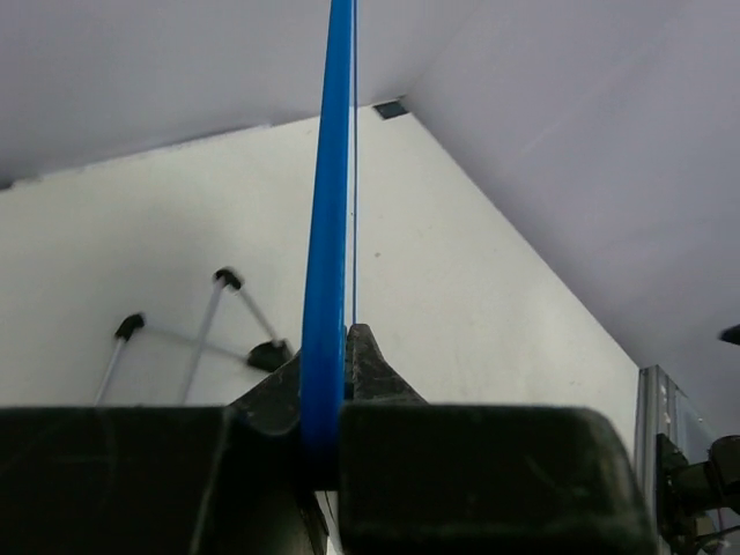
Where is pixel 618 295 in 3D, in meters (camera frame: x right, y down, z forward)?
(0.506, 0.026, 0.887)

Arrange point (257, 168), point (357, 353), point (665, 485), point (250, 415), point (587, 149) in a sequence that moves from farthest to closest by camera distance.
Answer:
point (587, 149), point (665, 485), point (257, 168), point (357, 353), point (250, 415)

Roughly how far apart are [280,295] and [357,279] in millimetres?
112

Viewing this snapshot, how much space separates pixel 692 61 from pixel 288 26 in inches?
24.92

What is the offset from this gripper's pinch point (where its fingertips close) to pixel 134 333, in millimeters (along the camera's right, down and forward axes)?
(-169, 23, 199)

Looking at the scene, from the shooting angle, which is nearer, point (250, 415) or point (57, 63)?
point (250, 415)

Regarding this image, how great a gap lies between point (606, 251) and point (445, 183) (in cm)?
34.5

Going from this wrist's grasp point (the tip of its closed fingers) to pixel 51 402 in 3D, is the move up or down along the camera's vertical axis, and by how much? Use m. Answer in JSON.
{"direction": "down", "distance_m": 0.062}

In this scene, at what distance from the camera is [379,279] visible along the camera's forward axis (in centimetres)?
55.7

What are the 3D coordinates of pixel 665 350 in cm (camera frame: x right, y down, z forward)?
(60.4, 13.7, 89.3)

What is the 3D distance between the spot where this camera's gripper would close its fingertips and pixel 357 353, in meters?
0.037

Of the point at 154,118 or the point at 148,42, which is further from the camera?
the point at 154,118

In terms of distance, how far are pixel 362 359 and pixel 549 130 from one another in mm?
844

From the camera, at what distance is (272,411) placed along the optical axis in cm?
7.8

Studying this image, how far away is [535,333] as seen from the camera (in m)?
0.713

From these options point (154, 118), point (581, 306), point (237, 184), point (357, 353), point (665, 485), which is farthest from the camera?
point (581, 306)

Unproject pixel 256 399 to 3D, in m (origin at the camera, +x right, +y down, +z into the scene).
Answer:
(-0.020, 0.022, 0.084)

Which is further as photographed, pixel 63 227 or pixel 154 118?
pixel 154 118

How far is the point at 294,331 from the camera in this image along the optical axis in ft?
1.444

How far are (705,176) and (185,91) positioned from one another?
800mm

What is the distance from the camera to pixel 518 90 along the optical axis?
0.819 meters

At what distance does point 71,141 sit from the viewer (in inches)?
14.58

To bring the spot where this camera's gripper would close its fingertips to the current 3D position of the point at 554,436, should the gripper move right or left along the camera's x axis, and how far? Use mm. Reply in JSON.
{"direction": "right", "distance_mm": 20}

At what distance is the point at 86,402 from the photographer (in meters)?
0.305

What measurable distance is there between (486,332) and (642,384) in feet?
1.466

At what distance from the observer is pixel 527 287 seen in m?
0.780

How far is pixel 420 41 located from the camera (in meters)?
0.742
